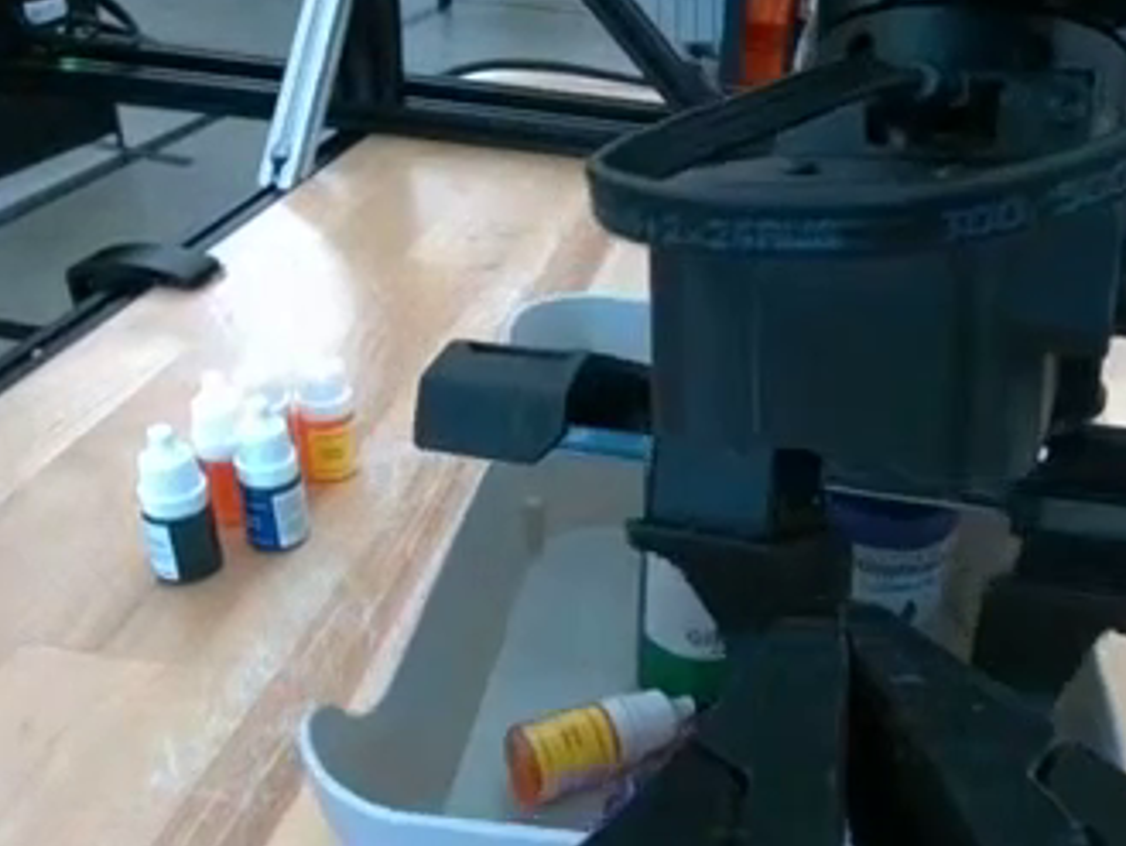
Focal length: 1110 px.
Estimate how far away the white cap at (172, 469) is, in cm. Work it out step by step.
Actual size ≈ 2.5 cm
Edges: (172, 429), (172, 518)
Size in the image = 518 - 429 = 89 px
Distance = focal length × actual size / size in the image = 1110 × 2.5 / 89 = 31.2 cm
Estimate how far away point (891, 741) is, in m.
0.08
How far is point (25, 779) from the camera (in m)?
0.26
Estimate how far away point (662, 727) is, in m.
0.28
